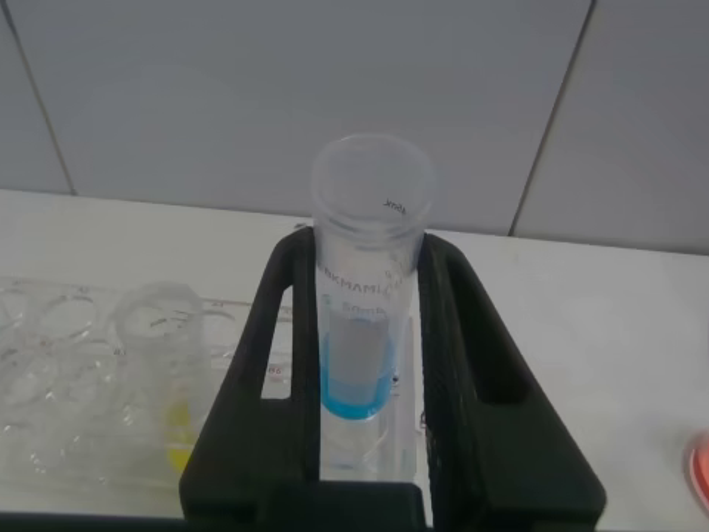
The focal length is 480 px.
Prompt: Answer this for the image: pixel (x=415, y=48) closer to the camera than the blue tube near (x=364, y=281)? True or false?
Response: false

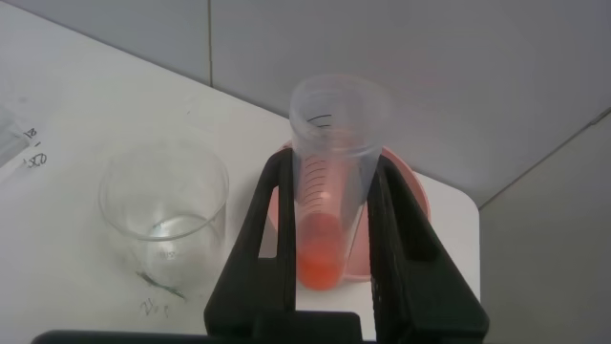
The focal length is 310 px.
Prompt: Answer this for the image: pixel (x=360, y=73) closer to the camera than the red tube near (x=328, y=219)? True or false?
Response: false

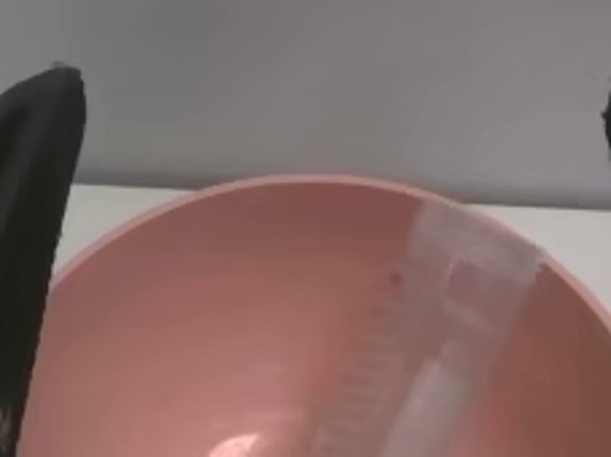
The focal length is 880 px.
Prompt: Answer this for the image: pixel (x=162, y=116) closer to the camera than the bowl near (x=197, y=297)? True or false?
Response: false

